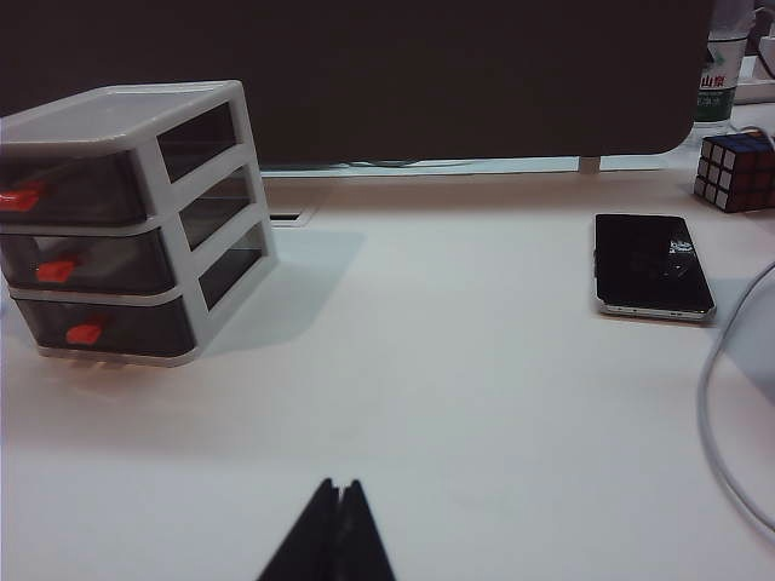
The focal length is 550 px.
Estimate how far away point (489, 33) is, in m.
0.553
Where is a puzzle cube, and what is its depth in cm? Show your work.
Position in the image: (736, 171)
Opposite edges: (733, 133), (733, 212)
Span in the image = 212 − 133 = 79 px
True span ≈ 7.4 cm
Distance from the camera = focal length × true span ÷ span in the image = 550 × 7.4 ÷ 79 = 51.5 cm
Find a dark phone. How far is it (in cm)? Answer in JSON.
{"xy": [652, 265], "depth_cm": 42.3}
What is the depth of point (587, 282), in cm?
43.1
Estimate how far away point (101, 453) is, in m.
0.314
